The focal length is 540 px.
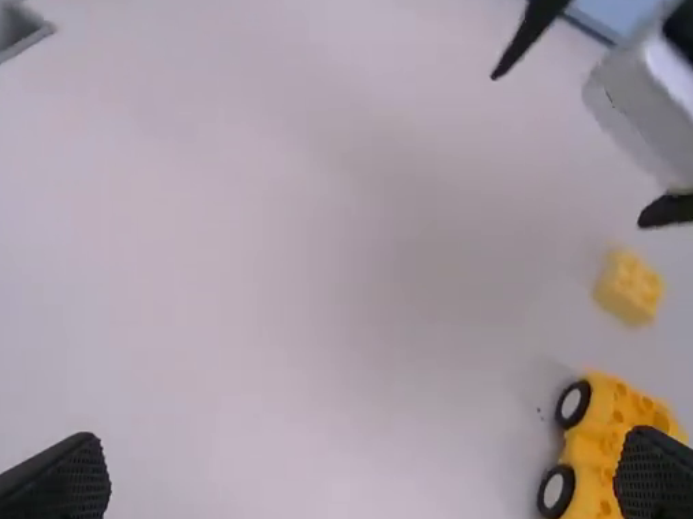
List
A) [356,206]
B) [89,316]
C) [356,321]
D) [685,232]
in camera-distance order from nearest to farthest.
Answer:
[89,316] → [356,321] → [356,206] → [685,232]

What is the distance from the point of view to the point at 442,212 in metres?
0.344

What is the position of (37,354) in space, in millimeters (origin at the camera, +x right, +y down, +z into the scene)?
(-142, 44, 247)

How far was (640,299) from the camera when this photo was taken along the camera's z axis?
322 millimetres

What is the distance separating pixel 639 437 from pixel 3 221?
29.6 centimetres

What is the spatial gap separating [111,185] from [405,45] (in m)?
0.247

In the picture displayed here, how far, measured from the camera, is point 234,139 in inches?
13.14

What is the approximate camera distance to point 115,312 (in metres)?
0.265

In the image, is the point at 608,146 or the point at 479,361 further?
the point at 608,146

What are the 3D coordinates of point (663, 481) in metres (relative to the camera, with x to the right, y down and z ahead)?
(0.049, 0.034, 0.079)

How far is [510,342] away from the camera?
0.308m

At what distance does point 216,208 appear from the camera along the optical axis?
307mm

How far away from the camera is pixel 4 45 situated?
34.8 centimetres

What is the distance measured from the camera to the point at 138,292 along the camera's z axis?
272 mm

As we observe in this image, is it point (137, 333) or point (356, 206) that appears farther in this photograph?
point (356, 206)

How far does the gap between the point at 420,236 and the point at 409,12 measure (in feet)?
0.720

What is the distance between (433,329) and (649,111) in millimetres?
191

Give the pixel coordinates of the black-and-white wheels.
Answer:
(556,489)
